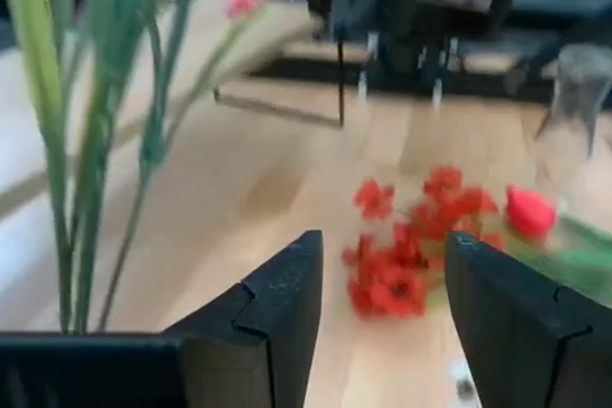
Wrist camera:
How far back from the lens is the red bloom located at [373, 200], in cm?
37 centimetres
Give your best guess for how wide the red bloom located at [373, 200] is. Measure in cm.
3 centimetres
